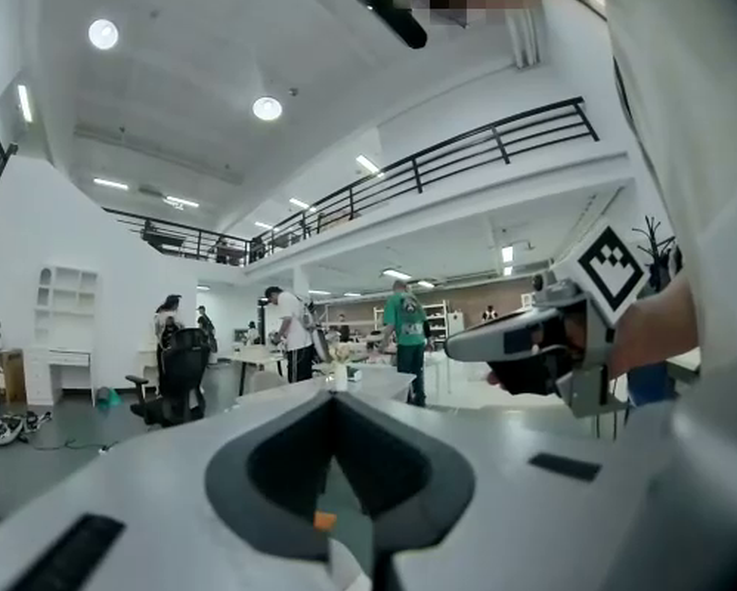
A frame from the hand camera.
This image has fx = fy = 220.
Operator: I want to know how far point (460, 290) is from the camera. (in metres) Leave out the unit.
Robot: 8.00
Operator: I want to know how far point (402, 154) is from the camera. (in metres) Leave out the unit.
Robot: 3.52
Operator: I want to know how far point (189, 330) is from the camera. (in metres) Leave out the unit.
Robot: 1.40
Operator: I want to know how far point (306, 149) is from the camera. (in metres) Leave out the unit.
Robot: 4.48
